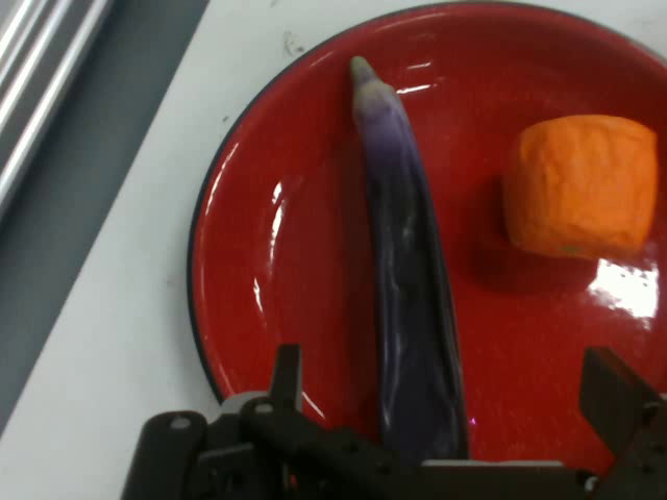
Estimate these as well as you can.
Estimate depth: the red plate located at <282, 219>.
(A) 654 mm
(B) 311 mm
(B) 311 mm
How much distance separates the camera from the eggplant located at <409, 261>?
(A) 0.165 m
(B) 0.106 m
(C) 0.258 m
(C) 0.258 m
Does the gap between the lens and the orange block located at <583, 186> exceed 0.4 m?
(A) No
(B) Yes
(A) No
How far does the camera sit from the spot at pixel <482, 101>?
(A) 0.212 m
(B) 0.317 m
(B) 0.317 m
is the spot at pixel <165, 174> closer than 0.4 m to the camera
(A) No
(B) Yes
(B) Yes
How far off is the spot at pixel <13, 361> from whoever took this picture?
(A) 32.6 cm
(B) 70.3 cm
(A) 32.6 cm
